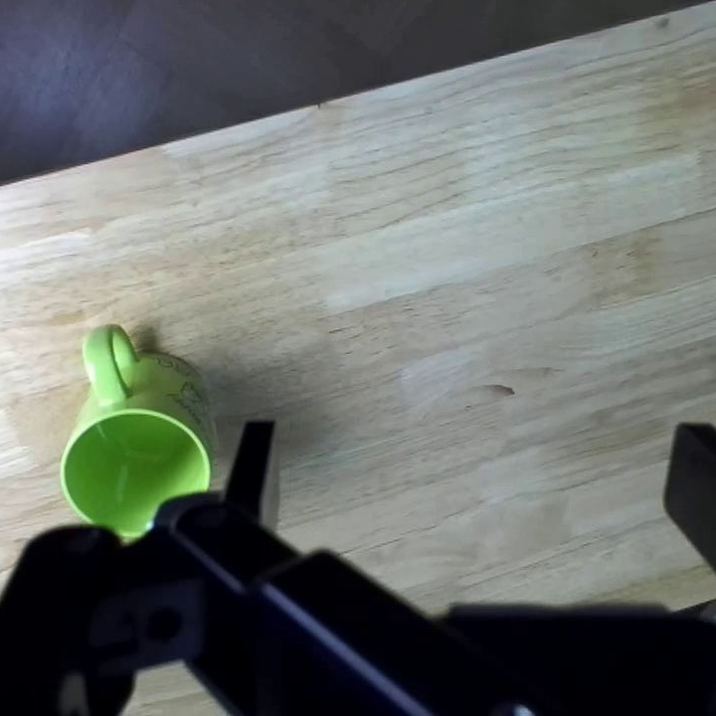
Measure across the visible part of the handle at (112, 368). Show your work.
True size: about 4.7 cm
Edges: (102, 327), (121, 403)
Apparent size = sqrt((121 - 102)^2 + (403 - 327)^2) = 78 px
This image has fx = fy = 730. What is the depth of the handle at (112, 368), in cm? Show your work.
Depth = focal length * true size / apparent size = 730 * 4.7 / 78 = 44.0 cm
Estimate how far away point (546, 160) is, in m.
0.496
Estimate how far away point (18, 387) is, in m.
0.493
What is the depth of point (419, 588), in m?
0.618
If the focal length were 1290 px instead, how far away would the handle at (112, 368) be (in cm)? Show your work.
Depth = focal length * true size / apparent size = 1290 * 4.7 / 78 = 77.7 cm
